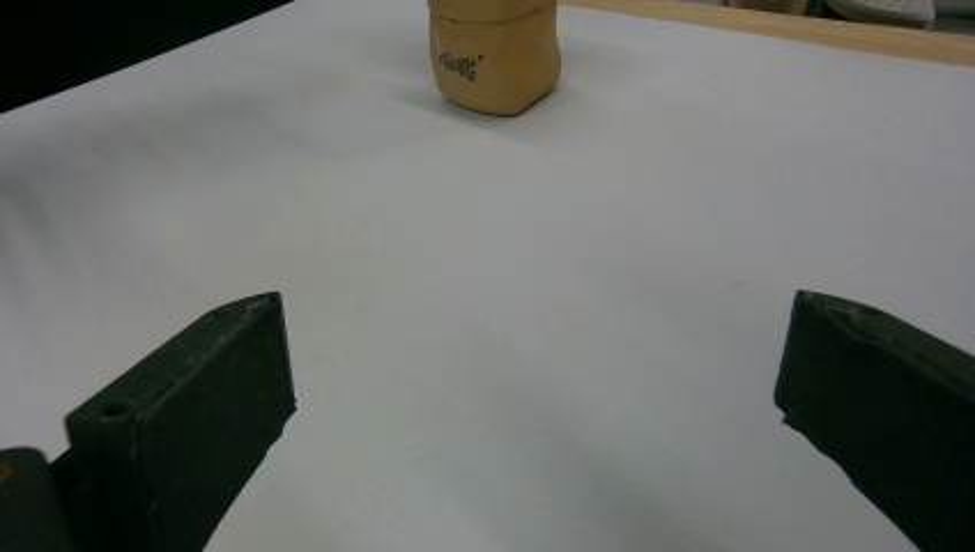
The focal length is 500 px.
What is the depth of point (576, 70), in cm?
34.9
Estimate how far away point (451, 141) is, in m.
0.30
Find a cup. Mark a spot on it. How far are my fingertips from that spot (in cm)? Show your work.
Where the fingertips would meet: pixel (526, 304), depth ~ 11.2 cm
Cup: pixel (495, 56), depth ~ 28.7 cm
Ahead = object depth - fingertip depth = 28.7 - 11.2 = 17.5 cm
Right of the fingertips ~ -0.4 cm
Down from the fingertips ~ -13.3 cm
Straight-line distance = sqrt(ahead**2 + right**2 + down**2) = sqrt(17.5**2 + (-0.4)**2 + (-13.3)**2) = 22.0 cm
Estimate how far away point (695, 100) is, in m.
0.30
